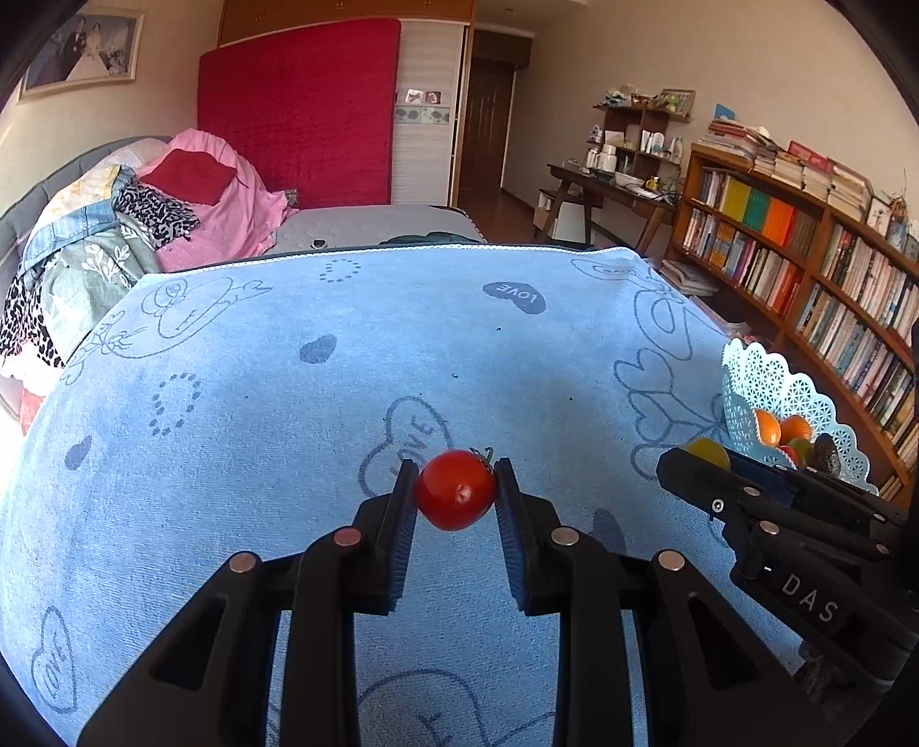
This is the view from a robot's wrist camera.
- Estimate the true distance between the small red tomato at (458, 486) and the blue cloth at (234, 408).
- 7.5 in
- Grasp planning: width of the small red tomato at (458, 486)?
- 1.1 in
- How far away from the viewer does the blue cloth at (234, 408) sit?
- 8.4 in
